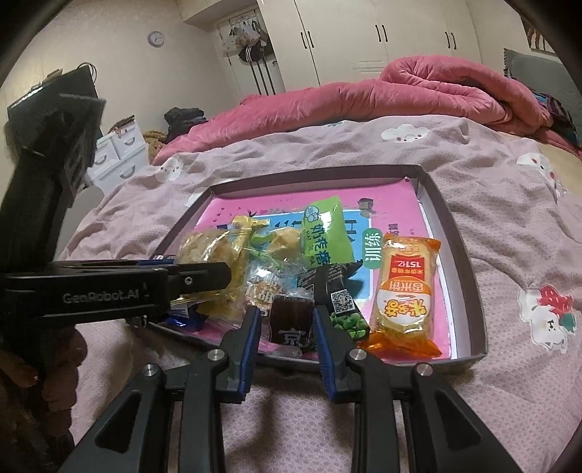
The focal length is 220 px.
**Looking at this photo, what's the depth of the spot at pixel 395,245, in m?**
0.155

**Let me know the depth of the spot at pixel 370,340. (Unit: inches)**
4.6

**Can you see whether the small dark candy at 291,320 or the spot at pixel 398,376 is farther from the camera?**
small dark candy at 291,320

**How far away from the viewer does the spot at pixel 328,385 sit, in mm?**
72

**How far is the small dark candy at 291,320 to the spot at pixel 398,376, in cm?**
6.7

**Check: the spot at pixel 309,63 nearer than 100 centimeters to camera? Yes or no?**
no

